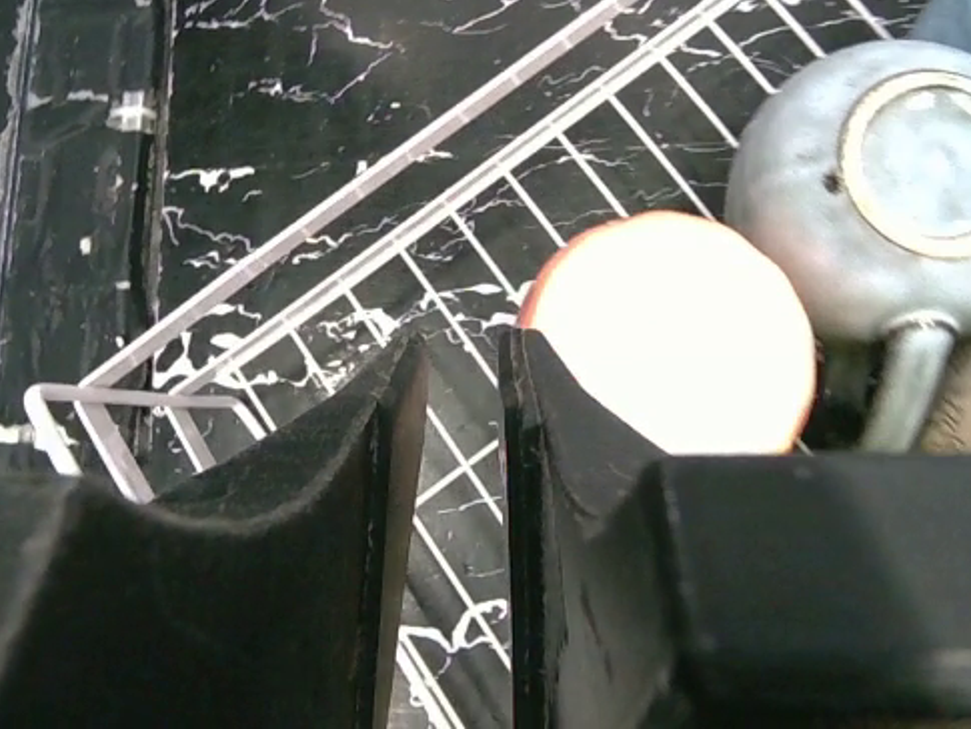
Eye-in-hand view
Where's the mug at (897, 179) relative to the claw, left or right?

Right.

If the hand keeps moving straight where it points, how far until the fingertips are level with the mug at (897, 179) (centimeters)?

7.0 centimeters.

